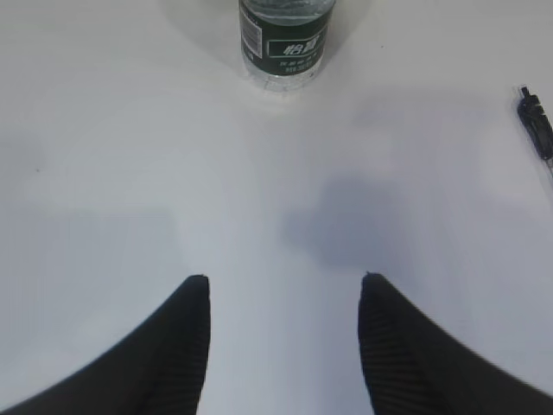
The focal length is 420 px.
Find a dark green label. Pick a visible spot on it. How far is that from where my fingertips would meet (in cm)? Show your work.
Where the fingertips would meet: at (284, 305), depth: about 12.0 cm
Dark green label: at (285, 51), depth: about 27.2 cm
Ahead = object depth - fingertip depth = 27.2 - 12.0 = 15.2 cm
Right of the fingertips: about 0.3 cm
Down from the fingertips: about -12.2 cm
Distance = sqrt(ahead^2 + right^2 + down^2) = sqrt(15.2^2 + 0.3^2 + (-12.2)^2) = 19.5 cm
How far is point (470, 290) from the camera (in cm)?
29.0
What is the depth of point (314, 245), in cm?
29.5
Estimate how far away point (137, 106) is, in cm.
32.0
